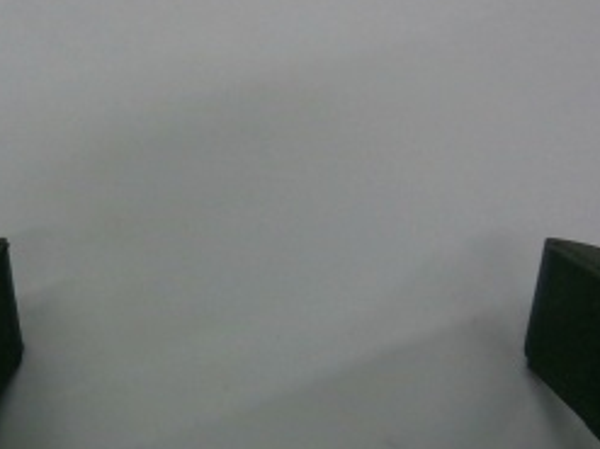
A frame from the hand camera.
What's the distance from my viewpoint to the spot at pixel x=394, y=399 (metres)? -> 0.102 metres
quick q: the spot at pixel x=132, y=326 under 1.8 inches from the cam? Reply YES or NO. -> NO
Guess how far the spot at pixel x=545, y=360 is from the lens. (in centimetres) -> 10.2 centimetres
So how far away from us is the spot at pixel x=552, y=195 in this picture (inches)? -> 5.0 inches
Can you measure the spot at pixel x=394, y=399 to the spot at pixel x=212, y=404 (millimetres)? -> 34 millimetres
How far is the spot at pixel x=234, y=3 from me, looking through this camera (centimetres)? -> 14.0 centimetres
